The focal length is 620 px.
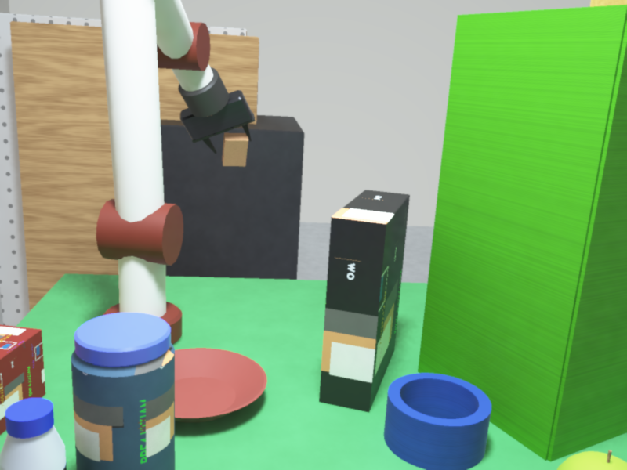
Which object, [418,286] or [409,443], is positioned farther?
[418,286]

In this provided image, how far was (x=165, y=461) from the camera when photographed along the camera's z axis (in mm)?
486

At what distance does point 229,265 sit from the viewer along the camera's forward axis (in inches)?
73.65

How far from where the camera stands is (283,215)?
6.047 ft

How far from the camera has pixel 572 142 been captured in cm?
53.5

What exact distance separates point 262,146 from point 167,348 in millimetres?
1357

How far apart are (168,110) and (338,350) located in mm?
1428

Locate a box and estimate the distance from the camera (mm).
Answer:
(234, 149), 1157 mm

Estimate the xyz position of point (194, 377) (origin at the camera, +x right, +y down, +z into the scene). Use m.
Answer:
(-0.134, 0.162, 0.696)

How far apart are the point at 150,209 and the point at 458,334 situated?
15.10 inches

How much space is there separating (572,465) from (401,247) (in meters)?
0.317

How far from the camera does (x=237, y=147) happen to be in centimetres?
115.6

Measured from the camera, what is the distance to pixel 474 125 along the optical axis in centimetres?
63.4

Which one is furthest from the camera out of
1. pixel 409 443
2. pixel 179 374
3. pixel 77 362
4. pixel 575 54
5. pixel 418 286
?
pixel 418 286

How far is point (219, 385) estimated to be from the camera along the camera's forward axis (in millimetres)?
684

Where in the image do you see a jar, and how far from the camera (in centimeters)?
(124, 393), 44.6 centimeters

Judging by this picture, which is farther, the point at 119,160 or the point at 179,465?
the point at 119,160

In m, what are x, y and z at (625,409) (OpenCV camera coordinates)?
(0.320, 0.179, 0.632)

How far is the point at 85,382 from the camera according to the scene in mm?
447
